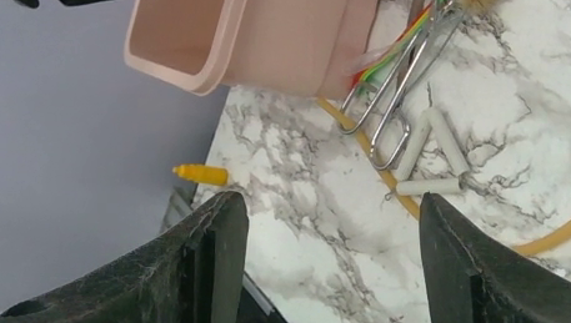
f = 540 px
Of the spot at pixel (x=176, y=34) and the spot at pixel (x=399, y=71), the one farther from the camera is the spot at pixel (x=176, y=34).
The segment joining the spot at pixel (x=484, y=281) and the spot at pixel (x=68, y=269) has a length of 71.5 cm.
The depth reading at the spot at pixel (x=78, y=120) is 65.8 cm.
